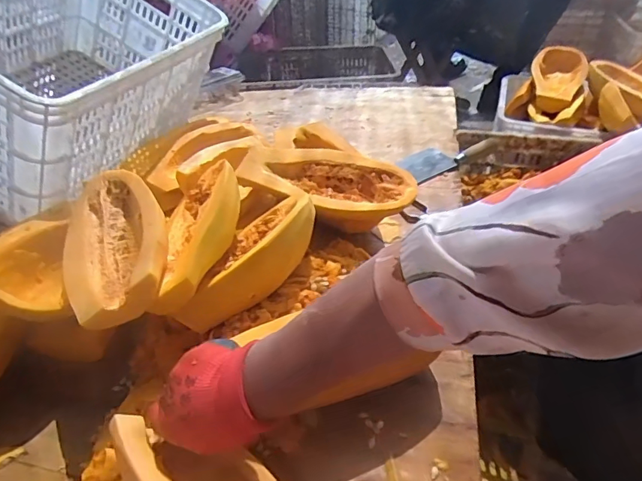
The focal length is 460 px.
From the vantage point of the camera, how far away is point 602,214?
22.2 centimetres

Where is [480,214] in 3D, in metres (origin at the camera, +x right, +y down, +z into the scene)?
(0.099, -0.016, 0.289)

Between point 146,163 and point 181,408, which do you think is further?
point 146,163

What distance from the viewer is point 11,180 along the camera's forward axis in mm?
695

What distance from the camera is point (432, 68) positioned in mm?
1996

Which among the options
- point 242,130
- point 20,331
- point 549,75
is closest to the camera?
point 20,331

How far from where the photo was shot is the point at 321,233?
2.364ft

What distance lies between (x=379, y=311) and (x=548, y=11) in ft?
6.013

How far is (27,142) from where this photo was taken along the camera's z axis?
2.092 ft

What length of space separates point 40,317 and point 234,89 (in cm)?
94.0

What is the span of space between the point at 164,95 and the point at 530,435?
0.874 metres

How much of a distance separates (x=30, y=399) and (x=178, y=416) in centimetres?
26.3

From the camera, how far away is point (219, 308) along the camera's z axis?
20.71 inches

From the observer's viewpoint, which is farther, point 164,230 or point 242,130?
point 242,130

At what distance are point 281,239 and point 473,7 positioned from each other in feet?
4.587

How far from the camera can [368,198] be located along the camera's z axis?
2.178 ft

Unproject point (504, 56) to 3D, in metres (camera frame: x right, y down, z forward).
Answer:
(0.690, -0.692, 1.740)

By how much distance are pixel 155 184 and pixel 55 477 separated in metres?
0.426

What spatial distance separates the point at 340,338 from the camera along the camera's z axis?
31.8cm

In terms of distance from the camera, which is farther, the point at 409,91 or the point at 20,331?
the point at 409,91

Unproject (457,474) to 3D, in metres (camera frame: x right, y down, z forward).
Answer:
(0.129, 0.220, 0.436)

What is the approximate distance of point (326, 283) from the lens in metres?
0.588

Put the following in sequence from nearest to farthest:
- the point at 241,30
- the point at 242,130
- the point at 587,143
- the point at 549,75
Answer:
1. the point at 242,130
2. the point at 587,143
3. the point at 549,75
4. the point at 241,30
